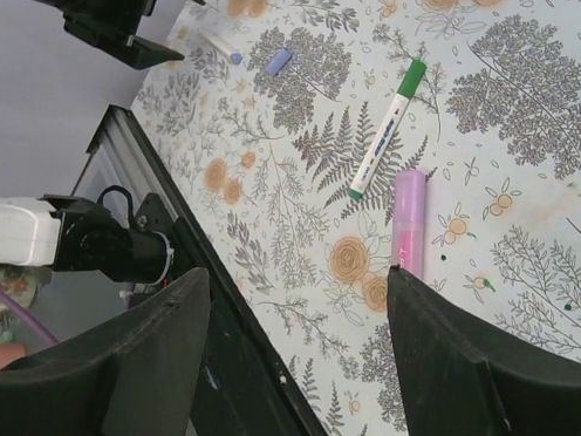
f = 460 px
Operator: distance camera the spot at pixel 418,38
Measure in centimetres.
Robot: 37.8
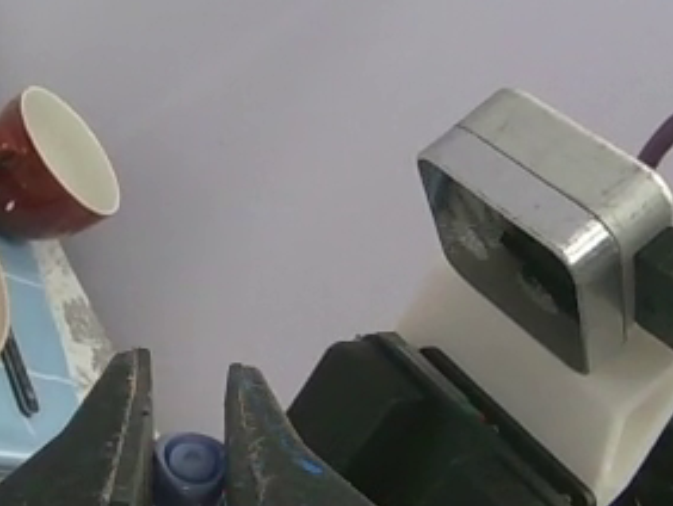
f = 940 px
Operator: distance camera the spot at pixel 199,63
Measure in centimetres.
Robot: 79.3
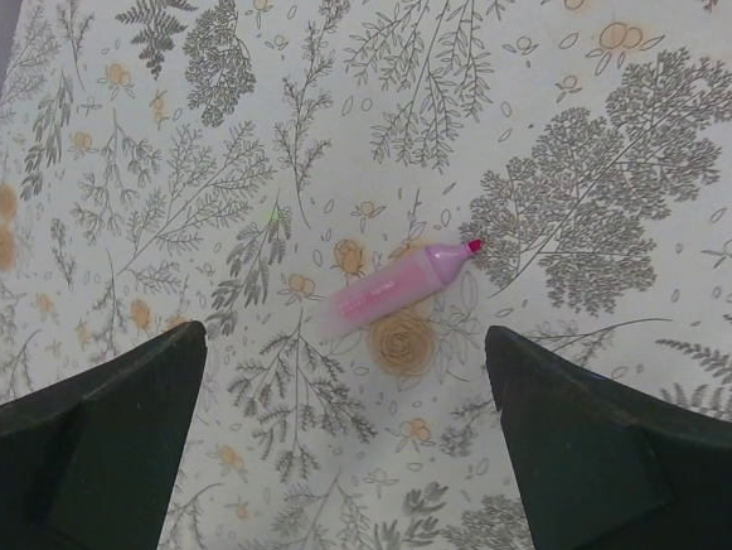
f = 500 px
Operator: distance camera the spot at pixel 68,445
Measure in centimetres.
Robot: 7.5
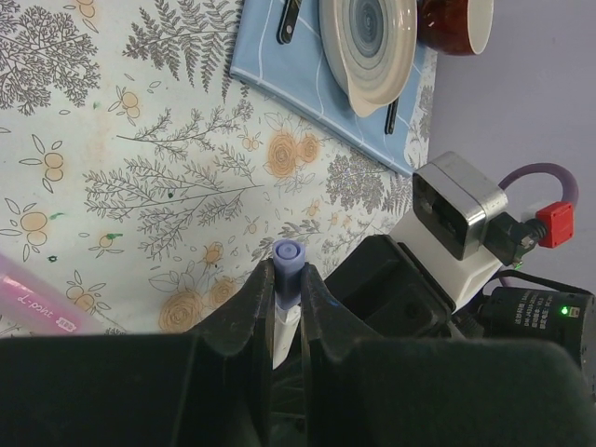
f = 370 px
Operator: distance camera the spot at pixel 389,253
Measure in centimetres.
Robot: 20.1
